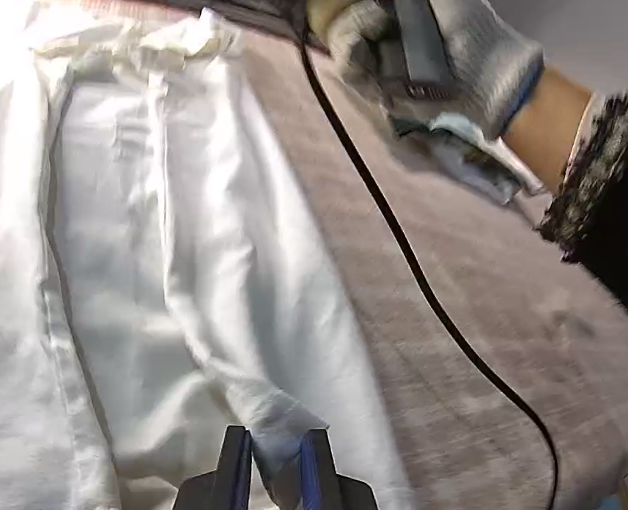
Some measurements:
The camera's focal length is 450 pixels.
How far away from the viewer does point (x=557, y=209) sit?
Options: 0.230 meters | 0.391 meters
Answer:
0.230 meters
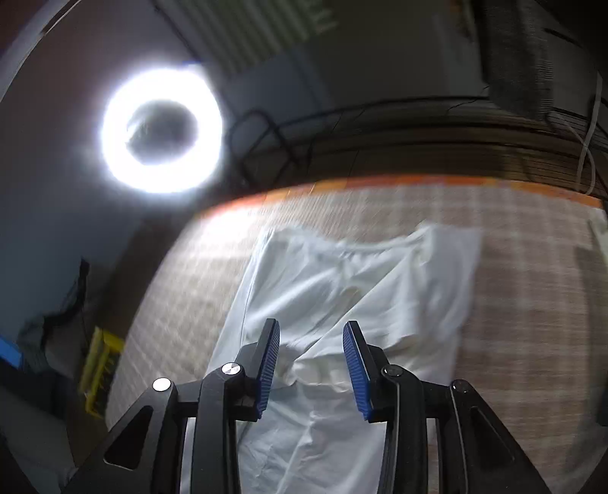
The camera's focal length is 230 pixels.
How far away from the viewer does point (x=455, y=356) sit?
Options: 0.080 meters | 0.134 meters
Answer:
0.134 meters
